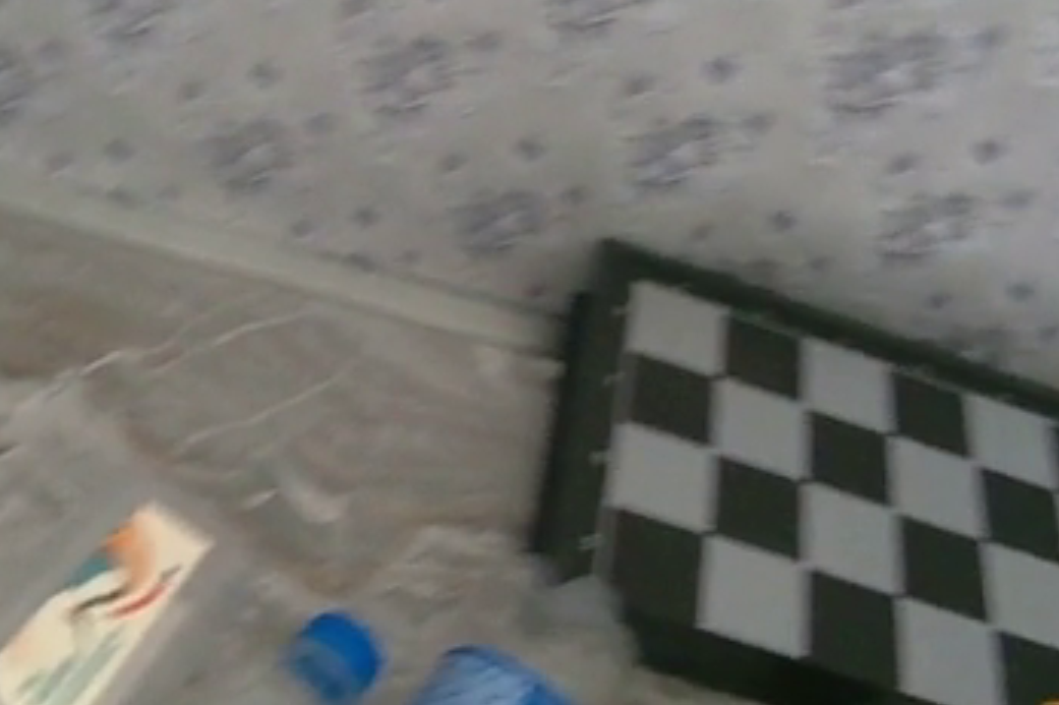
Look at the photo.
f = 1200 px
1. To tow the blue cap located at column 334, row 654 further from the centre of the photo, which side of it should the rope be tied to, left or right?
Left.
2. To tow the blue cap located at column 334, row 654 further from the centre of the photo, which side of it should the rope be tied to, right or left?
Left.
